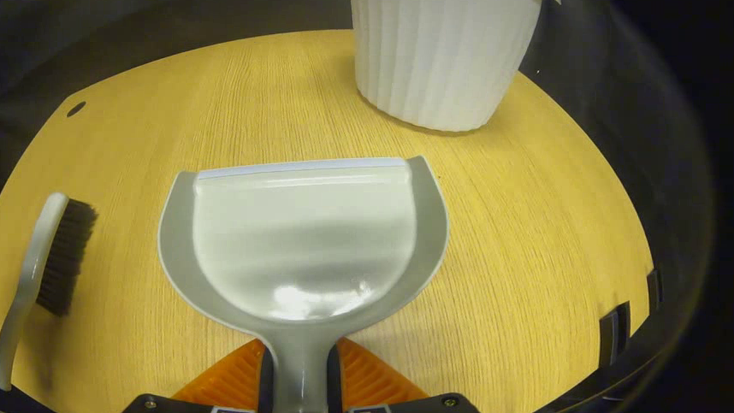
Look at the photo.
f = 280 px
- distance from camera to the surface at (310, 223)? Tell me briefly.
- 176 mm.
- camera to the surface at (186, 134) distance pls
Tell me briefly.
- 252 mm or so.
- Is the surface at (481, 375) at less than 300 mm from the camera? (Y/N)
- Y.
